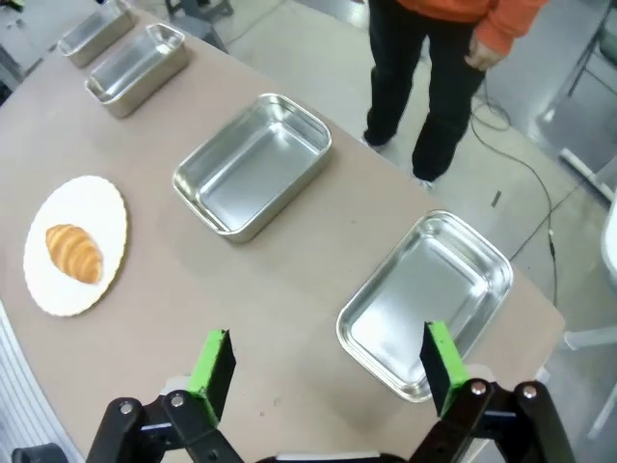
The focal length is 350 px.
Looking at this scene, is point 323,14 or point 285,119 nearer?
point 285,119

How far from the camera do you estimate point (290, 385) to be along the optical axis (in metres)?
0.37

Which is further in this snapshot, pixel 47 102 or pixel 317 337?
pixel 47 102

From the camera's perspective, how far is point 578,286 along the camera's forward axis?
1.20 metres

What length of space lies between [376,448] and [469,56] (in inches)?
30.59

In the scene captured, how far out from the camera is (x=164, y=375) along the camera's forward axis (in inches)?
15.04

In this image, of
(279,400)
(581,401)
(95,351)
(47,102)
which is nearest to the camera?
(279,400)

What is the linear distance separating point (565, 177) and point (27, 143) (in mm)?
2048

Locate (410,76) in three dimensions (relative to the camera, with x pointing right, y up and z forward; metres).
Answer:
(0.338, 0.540, 1.042)

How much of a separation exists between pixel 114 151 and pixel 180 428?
1.783 ft

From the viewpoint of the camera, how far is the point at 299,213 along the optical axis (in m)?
0.43

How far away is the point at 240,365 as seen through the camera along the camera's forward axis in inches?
15.03

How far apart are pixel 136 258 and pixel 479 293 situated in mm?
446

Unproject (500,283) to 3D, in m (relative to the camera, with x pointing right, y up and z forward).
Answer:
(0.216, -0.050, 0.348)

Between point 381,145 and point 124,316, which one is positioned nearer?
point 124,316

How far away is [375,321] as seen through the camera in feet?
1.26

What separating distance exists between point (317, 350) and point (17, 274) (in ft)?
1.71

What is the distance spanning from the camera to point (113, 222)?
44.5cm

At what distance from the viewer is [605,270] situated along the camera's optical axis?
1208mm

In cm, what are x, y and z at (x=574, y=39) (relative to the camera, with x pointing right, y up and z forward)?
(195.6, 147.1, 169.5)

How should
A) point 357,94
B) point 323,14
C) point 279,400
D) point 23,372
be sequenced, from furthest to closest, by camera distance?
point 323,14 > point 357,94 > point 23,372 > point 279,400

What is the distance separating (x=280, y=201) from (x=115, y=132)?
13.67 inches

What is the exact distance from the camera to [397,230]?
16.41 inches
